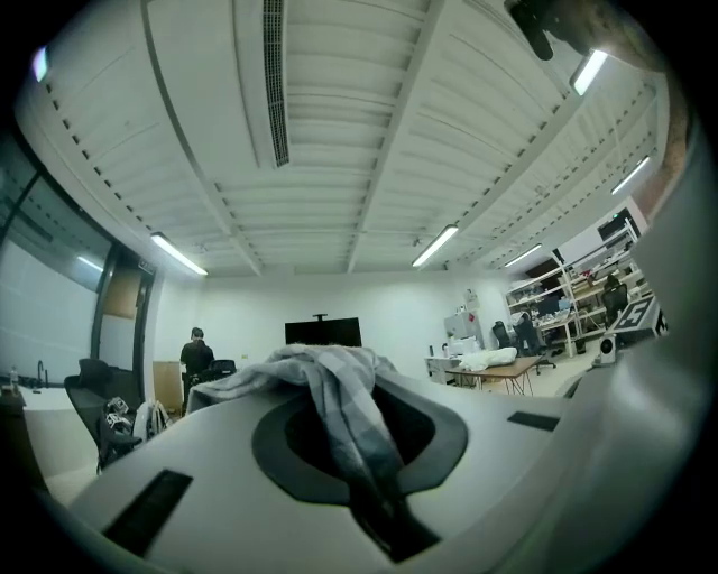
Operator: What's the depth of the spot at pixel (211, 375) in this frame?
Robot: 133 cm, roughly.
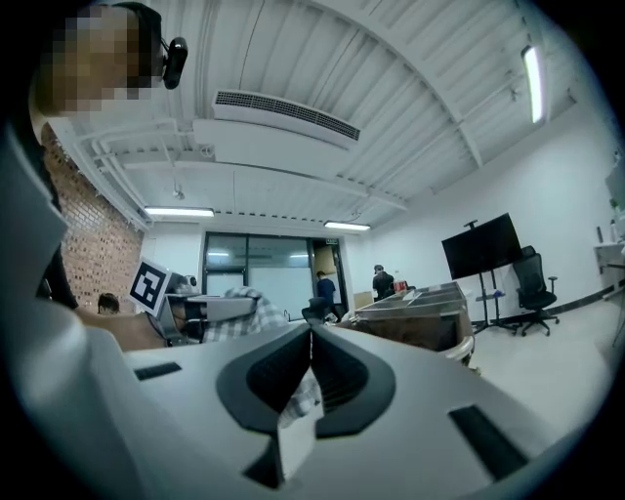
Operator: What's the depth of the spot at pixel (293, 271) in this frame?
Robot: 360 cm, roughly.
